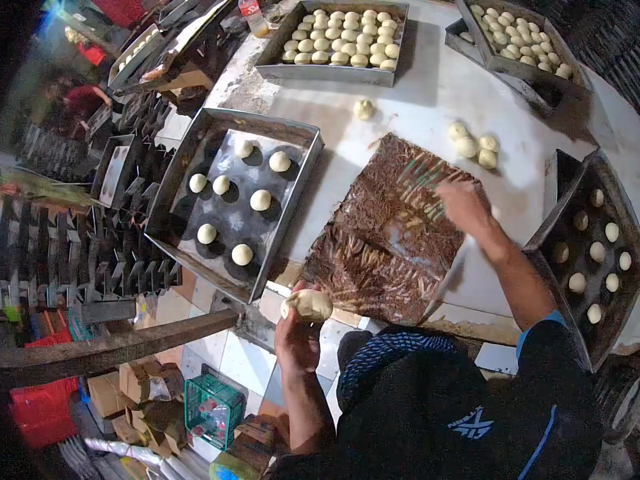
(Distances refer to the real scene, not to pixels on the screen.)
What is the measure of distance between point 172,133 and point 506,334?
2.894 metres

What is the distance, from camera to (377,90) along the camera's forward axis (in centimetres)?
54.9

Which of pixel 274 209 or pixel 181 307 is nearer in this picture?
pixel 274 209

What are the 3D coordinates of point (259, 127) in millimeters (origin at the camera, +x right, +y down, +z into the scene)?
(-167, -300, 599)

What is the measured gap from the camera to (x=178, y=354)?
1692mm

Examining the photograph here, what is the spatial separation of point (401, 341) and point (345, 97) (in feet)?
2.035

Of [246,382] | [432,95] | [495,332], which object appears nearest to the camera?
[495,332]

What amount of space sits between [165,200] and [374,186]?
0.577 m

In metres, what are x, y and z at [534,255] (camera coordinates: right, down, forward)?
(0.380, 0.030, 0.314)

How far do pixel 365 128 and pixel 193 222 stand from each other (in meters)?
0.515

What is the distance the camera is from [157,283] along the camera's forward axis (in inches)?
58.74

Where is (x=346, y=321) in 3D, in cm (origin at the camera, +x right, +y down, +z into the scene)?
(16.1, 52.0, 149.7)

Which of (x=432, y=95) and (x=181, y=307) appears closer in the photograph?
(x=432, y=95)

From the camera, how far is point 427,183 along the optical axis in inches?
19.81

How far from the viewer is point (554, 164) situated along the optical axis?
1.243 feet

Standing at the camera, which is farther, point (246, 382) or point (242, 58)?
point (246, 382)

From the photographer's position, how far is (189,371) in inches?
65.92

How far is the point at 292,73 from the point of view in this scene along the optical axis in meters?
0.593

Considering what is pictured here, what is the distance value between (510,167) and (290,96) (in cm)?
63.1

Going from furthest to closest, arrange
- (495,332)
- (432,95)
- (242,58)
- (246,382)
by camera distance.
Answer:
(246,382), (242,58), (432,95), (495,332)

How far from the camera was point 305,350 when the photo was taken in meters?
0.368

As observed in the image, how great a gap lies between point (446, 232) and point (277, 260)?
1.245 ft

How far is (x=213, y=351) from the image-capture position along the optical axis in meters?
1.609
